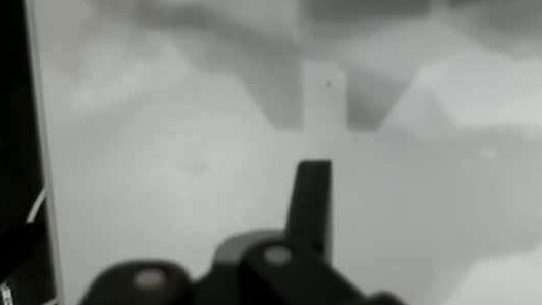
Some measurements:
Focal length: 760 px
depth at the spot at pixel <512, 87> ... 17.6 cm.
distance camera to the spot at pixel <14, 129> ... 102.9 cm.
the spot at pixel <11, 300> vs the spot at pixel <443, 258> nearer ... The spot at pixel <443, 258>.
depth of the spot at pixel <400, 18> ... 17.4 cm.
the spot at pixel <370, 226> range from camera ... 19.6 cm.
